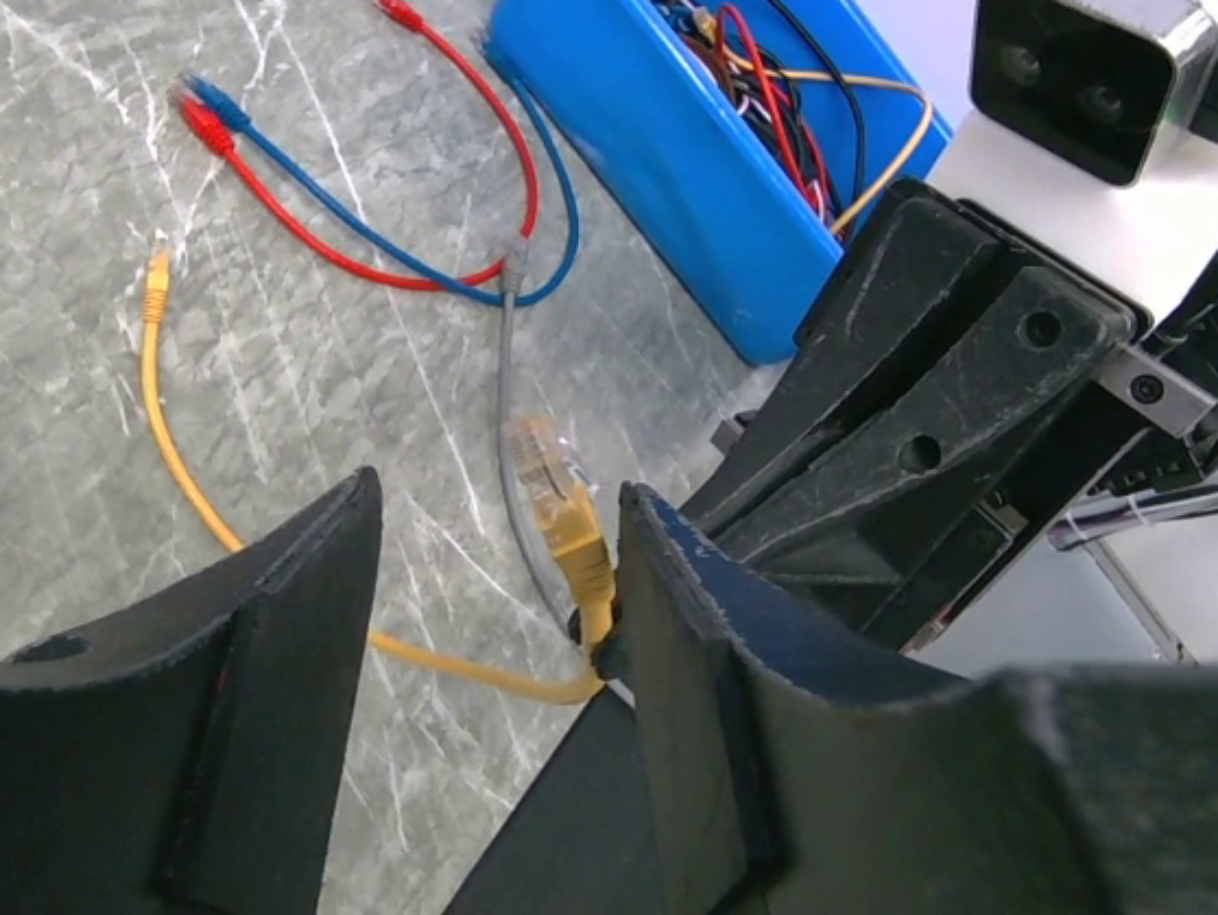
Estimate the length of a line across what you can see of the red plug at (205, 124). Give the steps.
Real size ≈ 4.1 cm
Opposite edges: (177, 97), (233, 152)
Size in pixels = sqrt((233 - 177)^2 + (152 - 97)^2) = 78 px
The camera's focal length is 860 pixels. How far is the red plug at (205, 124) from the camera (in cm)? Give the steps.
Depth = focal length * real size / size in pixels = 860 * 4.1 / 78 = 45.2 cm
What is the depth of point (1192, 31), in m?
0.145
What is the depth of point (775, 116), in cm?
57.9
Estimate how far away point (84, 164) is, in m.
0.411
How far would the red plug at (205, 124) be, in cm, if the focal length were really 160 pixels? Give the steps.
Depth = focal length * real size / size in pixels = 160 * 4.1 / 78 = 8.4 cm
